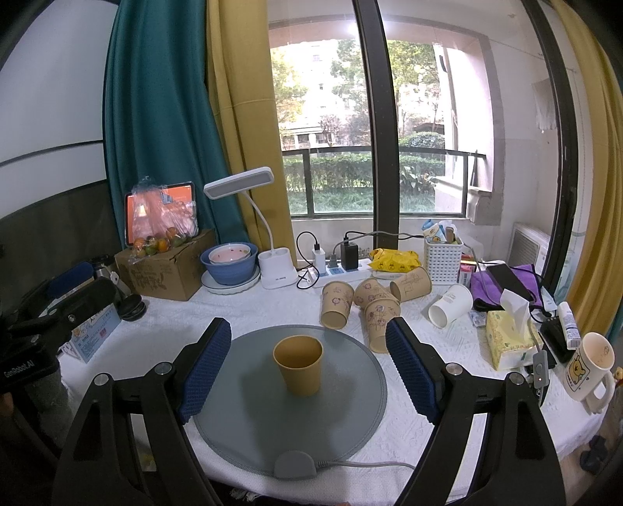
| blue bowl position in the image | <230, 269> |
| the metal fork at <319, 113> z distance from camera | Not in view |
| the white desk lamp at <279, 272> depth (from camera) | 25 inches |
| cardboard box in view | True |
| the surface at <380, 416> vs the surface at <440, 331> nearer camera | The surface at <380, 416> |
